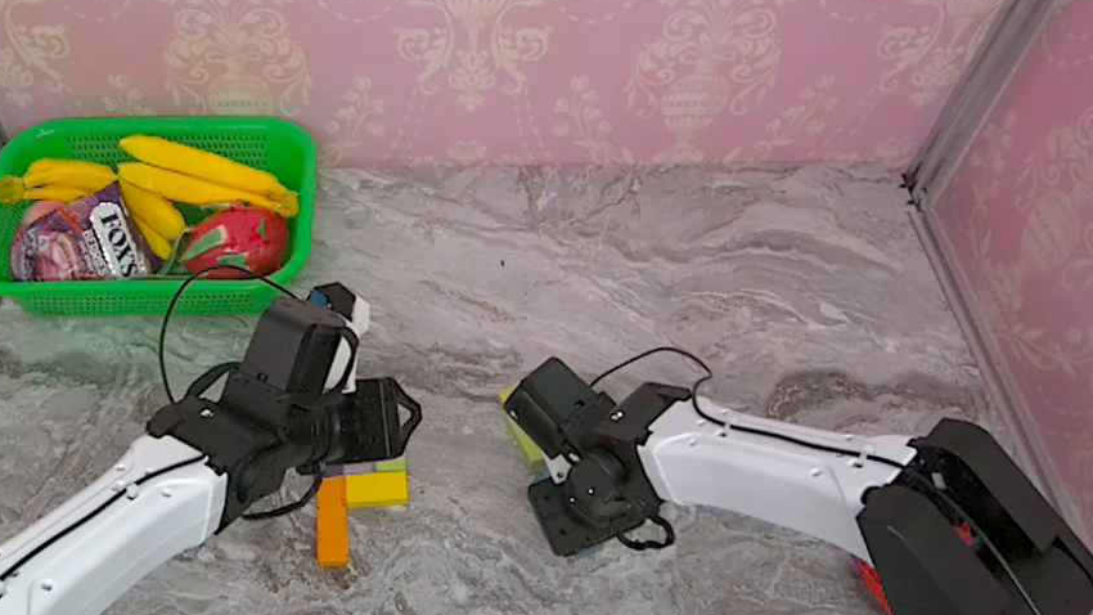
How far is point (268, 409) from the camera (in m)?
0.662
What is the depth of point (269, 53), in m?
1.111
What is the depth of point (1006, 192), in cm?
111.7
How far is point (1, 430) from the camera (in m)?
1.006
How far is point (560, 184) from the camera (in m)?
1.233
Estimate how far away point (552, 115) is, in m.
1.186
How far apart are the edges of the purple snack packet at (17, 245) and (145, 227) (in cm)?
13.9
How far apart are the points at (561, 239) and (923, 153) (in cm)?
48.8
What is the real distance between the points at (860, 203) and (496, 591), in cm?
69.9
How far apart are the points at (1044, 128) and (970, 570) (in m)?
0.762
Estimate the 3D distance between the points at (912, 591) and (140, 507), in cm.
41.6
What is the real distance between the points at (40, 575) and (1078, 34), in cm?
109.0
